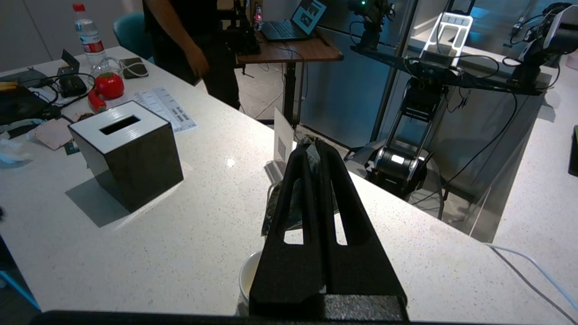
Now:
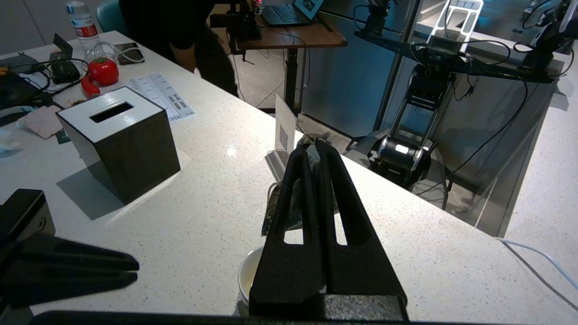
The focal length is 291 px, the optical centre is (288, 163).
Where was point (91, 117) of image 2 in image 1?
[101, 130]
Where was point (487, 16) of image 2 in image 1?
[478, 31]
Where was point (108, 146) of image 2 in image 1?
[117, 157]
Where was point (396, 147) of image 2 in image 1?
[392, 157]
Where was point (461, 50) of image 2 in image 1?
[453, 64]
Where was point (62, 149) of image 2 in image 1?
[71, 160]
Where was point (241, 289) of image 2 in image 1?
[242, 291]
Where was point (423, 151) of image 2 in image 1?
[419, 161]
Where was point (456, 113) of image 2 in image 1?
[450, 124]
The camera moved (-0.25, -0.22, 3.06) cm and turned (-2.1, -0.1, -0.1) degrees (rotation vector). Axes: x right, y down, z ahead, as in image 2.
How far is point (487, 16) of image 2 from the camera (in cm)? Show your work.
Match in image 1: (478, 31)
Lens distortion: small
Corrected for the turn = (478, 31) rotated by (2.1, 0.1, 0.1) degrees = (482, 18)
Parallax in x = 482 - 487 = -5 px, too small to triangulate
Depth by eye ≈ 148.0 cm
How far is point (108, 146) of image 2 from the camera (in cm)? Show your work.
Match in image 1: (117, 157)
Lens distortion: small
Corrected for the turn = (117, 157) rotated by (2.1, 0.1, 0.1) degrees = (117, 146)
Parallax in x = 117 - 108 = 9 px, too small to triangulate
Depth by eye ≈ 47.9 cm
